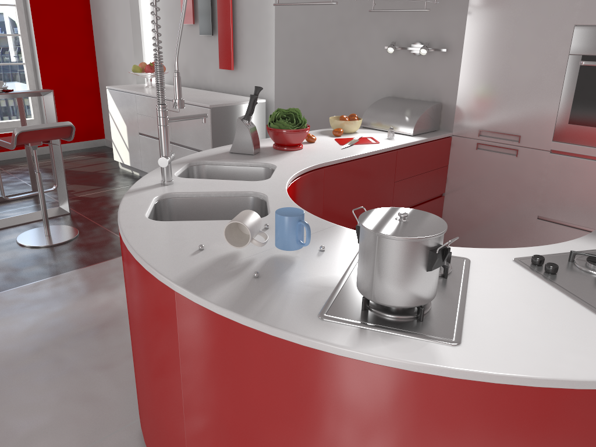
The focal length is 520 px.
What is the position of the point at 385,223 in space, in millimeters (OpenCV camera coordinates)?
(185, 1, 1088)

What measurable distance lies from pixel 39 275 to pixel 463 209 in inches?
107

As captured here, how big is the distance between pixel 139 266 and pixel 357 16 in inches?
109

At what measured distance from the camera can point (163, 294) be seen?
1.31m

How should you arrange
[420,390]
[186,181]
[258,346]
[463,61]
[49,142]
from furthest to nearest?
1. [49,142]
2. [463,61]
3. [186,181]
4. [258,346]
5. [420,390]

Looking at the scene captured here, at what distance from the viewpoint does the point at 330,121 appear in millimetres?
3139

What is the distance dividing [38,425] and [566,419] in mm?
1889

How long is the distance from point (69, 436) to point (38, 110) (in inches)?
206

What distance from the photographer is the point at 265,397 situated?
1157mm

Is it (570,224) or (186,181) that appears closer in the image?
(186,181)

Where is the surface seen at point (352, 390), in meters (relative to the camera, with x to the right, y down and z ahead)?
(0.11, 0.34, 1.04)

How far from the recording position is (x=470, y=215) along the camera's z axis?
10.8 ft

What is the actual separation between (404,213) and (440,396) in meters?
0.37

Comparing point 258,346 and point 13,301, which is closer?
point 258,346

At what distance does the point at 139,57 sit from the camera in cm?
579

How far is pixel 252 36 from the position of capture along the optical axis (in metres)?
4.63

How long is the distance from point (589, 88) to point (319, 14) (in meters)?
1.93

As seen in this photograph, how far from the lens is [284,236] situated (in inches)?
54.9

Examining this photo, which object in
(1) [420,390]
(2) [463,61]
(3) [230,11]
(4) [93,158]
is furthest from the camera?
(4) [93,158]

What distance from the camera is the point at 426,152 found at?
3.09 metres

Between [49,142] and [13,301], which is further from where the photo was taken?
[49,142]

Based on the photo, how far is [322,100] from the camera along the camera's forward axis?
3952 millimetres

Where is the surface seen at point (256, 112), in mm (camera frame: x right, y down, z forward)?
(-368, -985, 4560)
